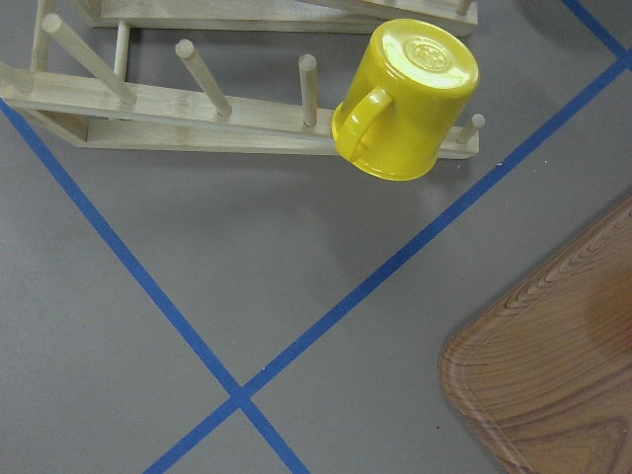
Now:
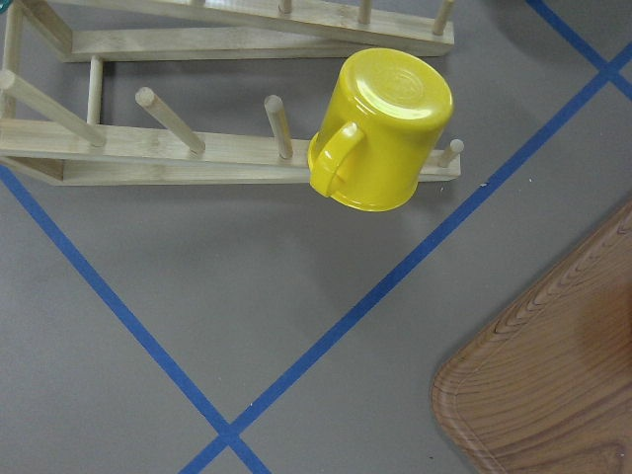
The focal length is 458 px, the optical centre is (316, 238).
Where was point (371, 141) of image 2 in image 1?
[398, 107]
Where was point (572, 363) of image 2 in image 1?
[579, 340]
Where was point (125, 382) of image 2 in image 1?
[141, 342]
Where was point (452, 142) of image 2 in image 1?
[474, 117]
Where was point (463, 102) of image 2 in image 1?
[484, 81]
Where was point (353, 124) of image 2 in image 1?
[381, 90]
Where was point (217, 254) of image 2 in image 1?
[236, 221]
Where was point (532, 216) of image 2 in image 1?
[546, 197]
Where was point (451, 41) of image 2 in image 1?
[475, 22]
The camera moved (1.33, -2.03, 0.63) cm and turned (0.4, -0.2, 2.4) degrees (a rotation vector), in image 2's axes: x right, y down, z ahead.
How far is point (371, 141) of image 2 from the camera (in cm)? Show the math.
In image 1: (398, 107)
Lens distortion: small
Corrected for the turn = (398, 107) rotated by (-0.4, 0.2, -2.4) degrees = (394, 107)
Parallax in y = 107 - 141 = -34 px
Pixels from centre = 107 - 238 = -131 px
Depth = (focal length * move down - pixels from centre * move ahead) / parallax = (458 * (-2.03) - (-131) * 0.63) / (-34) = (-929.74 - (-82.53)) / (-34) = -847.21 / (-34) = 24.9 cm
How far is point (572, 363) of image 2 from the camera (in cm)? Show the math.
In image 1: (579, 340)
Lens distortion: small
Corrected for the turn = (579, 340) rotated by (-0.4, 0.2, -2.4) degrees = (586, 332)
Parallax in y = 332 - 363 = -31 px
Pixels from centre = 332 - 238 = 94 px
Depth = (focal length * move down - pixels from centre * move ahead) / parallax = (458 * (-2.03) - 94 * 0.63) / (-31) = (-929.74 - 59.22) / (-31) = -988.96 / (-31) = 31.9 cm
